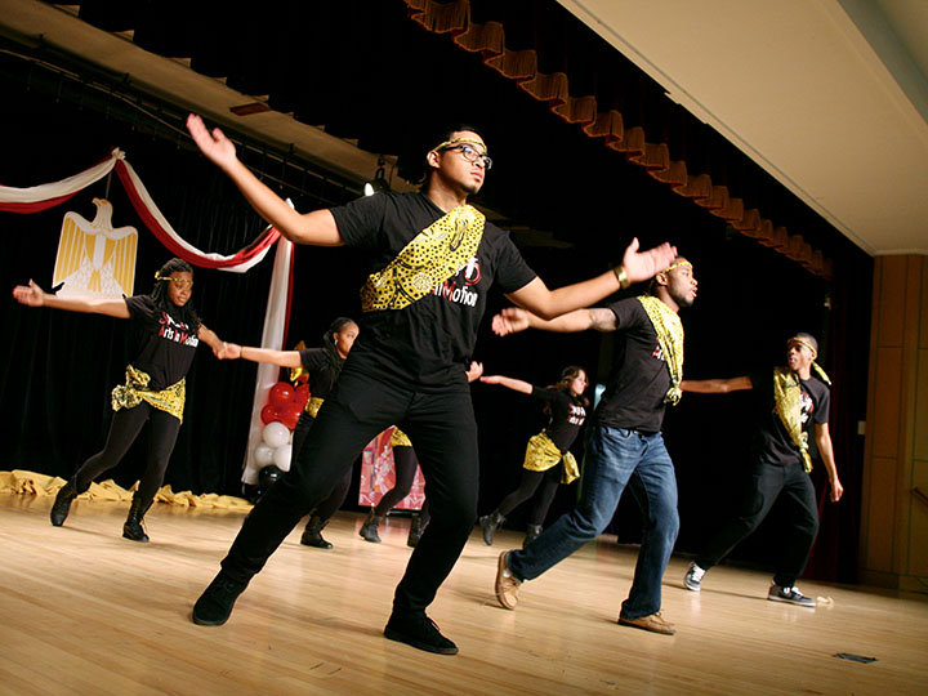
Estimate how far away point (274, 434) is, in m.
8.492
